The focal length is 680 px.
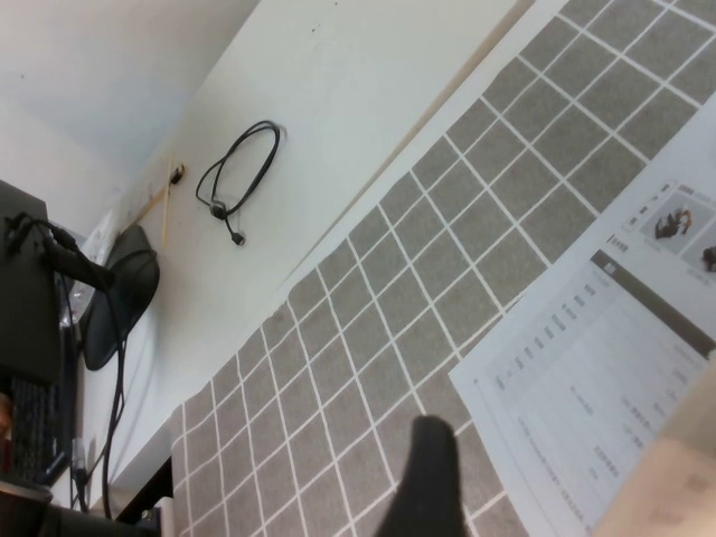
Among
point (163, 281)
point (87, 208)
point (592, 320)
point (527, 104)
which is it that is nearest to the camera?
point (592, 320)

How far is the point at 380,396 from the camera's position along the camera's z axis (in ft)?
1.563

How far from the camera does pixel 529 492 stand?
1.150ft

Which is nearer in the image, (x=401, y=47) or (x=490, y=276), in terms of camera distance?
(x=490, y=276)

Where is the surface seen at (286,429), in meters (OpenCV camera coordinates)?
(-0.055, 0.116, 0.540)

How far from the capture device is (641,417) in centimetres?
32.3

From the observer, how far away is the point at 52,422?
887mm

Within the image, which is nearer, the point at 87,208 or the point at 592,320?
the point at 592,320

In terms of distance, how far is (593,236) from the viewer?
0.398 meters

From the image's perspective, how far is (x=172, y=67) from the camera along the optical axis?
1439 millimetres

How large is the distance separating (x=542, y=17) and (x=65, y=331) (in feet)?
2.622

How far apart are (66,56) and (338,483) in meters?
1.237

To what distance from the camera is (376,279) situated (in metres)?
0.544

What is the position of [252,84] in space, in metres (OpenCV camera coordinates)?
(-0.148, -0.286, 0.978)

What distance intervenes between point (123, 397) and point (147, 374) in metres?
0.043

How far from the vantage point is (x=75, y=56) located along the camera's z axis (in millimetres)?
1390

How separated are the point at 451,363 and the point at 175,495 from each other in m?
0.322

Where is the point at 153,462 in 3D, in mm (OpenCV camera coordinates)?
(-214, 190, 725)

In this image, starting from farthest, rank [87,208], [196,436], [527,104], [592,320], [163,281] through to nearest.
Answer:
1. [87,208]
2. [163,281]
3. [196,436]
4. [527,104]
5. [592,320]

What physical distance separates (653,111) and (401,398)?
24.0 cm

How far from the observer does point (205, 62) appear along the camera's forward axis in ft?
4.733

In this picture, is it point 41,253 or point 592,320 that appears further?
point 41,253

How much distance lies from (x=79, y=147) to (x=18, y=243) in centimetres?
72.3
